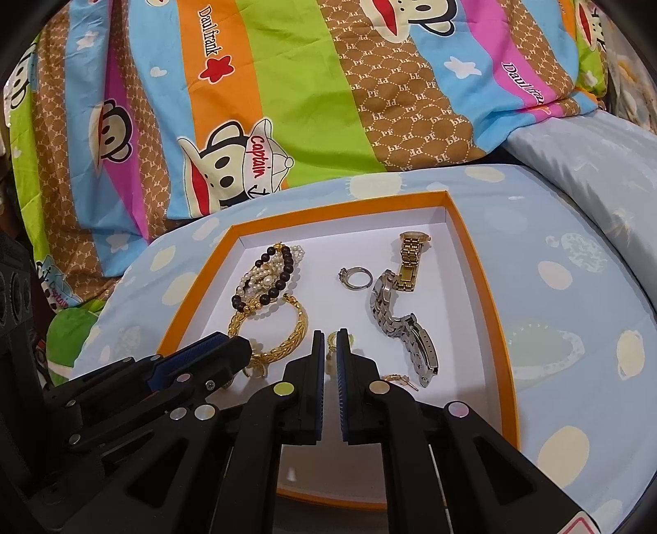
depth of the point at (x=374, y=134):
32.9cm
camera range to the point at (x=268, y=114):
34.6cm
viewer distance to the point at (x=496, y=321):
10.0cm
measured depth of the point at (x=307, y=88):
32.2cm
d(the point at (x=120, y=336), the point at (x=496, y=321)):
35.8cm
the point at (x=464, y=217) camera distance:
20.1cm
